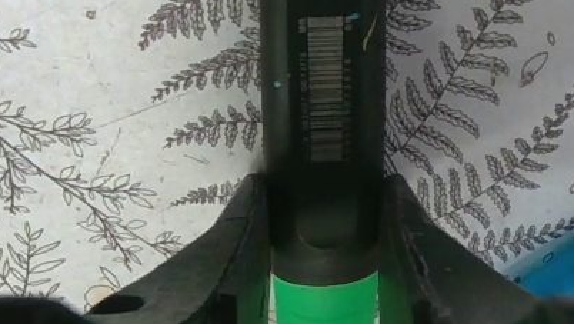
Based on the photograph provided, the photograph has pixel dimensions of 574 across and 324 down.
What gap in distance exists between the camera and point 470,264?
0.09 metres

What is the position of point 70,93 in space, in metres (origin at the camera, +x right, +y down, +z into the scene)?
(-0.047, -0.015, 0.136)

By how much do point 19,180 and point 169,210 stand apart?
0.116 ft

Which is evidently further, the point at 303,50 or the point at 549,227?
the point at 549,227

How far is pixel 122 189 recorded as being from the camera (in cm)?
15.2

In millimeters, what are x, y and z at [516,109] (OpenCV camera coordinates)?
(54, -12, 141)

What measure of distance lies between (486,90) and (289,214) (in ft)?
0.17

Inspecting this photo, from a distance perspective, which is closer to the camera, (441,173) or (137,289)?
(137,289)

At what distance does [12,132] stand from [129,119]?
26 millimetres

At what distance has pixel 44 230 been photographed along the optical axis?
0.16 metres

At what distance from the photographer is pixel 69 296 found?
0.17m

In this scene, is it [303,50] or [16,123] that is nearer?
[303,50]

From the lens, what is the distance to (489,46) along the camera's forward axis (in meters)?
0.13

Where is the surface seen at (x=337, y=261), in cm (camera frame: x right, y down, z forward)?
(1.2, 2.3, 14.3)

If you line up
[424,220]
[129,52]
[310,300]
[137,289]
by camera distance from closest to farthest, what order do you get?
[137,289], [424,220], [129,52], [310,300]

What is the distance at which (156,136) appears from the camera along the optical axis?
0.470 ft

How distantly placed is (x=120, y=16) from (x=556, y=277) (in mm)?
127

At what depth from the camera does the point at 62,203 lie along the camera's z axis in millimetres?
154

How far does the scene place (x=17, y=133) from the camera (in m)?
0.14

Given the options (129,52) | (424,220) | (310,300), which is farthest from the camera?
(310,300)

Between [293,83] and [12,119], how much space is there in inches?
2.55

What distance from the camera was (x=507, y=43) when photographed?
0.13 metres

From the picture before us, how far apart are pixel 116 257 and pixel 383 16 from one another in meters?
0.10
